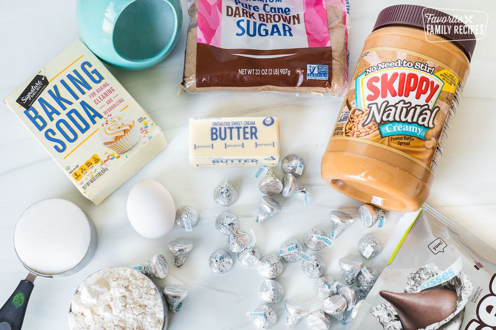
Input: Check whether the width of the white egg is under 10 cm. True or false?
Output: True
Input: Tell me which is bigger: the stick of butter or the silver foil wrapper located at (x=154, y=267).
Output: stick of butter
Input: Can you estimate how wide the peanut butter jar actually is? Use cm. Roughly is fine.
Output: 9
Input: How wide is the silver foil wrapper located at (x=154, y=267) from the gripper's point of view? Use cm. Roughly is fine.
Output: 2
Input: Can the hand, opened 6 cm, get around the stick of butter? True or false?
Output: True
